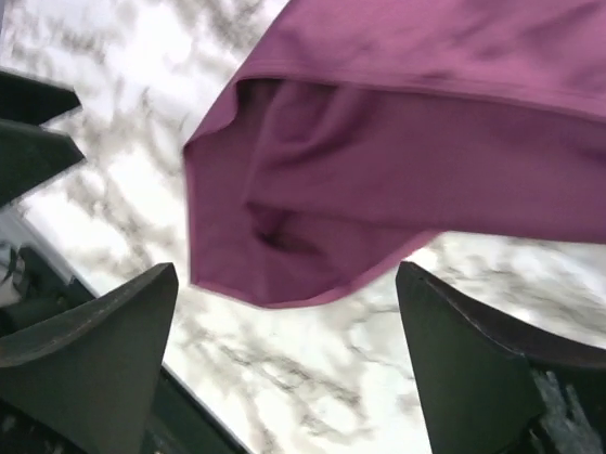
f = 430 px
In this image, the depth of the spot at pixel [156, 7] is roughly 34.7 cm.
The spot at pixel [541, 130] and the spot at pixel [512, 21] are 5.8 cm apart.
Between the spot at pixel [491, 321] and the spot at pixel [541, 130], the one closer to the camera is the spot at pixel [491, 321].
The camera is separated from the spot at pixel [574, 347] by 7.5 cm.
